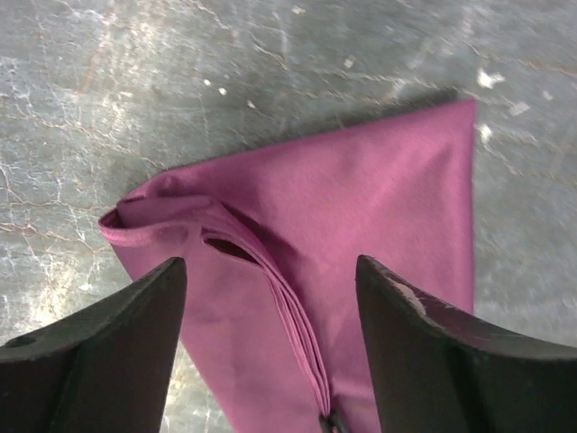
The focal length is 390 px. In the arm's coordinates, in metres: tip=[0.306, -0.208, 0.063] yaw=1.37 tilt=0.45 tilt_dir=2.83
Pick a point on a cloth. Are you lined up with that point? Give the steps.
Cloth: pixel (271, 214)
Where the gripper would land: (263, 213)
Gap right in the picture ≈ 0.004 m
Gap up in the picture ≈ 0.000 m
Picture right, in the arm's axes = (cos(yaw), sin(yaw)) = (cos(1.37), sin(1.37)) = (0.199, 0.980)
Picture up, in the arm's axes = (-sin(yaw), cos(yaw)) = (-0.980, 0.199)
Move = gap right × picture right + gap up × picture up = 0.004 × (0.199, 0.980) + 0.000 × (-0.980, 0.199) = (0.001, 0.004) m
Goal = tip + move = (0.306, -0.208) + (0.001, 0.004) = (0.307, -0.204) m
Distance to move = √(0.001² + 0.004²) = 0.004 m
Lined up (within 0.02 m)? 0.004 < 0.02, so yes
